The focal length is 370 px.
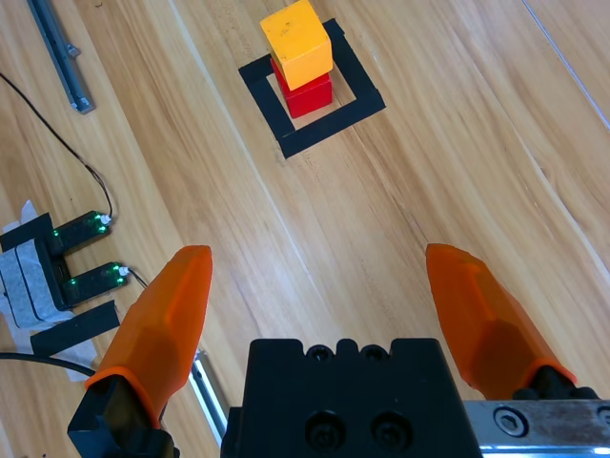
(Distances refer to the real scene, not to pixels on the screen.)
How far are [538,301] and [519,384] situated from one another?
0.839 ft

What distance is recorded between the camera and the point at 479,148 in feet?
1.06

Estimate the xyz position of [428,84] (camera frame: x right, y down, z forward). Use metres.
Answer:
(0.112, -0.137, 0.335)

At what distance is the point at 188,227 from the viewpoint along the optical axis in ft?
1.13

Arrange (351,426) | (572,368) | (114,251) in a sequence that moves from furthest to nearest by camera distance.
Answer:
(114,251) > (572,368) > (351,426)

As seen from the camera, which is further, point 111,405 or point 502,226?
point 502,226

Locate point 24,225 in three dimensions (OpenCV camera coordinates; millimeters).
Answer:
(-273, -11, 360)

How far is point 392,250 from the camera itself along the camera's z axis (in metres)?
0.32

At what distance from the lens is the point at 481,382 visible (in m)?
0.11

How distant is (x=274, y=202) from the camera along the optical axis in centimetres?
33.8

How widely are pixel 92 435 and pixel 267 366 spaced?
0.04 m

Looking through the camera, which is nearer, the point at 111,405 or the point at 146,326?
the point at 111,405

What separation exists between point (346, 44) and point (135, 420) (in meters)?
0.35

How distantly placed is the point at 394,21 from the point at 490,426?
1.197 ft

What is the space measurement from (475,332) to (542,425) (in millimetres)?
37

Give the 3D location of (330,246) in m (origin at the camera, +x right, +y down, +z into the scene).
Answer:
(0.022, 0.008, 0.329)

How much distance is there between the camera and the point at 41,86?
37.5cm

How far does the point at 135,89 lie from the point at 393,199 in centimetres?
27.1

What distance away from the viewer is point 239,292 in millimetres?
332

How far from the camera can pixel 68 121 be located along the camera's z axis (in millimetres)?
368

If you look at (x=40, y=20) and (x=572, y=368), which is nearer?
(x=572, y=368)

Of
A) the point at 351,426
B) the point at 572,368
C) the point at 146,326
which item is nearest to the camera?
the point at 351,426

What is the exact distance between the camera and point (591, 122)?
316mm
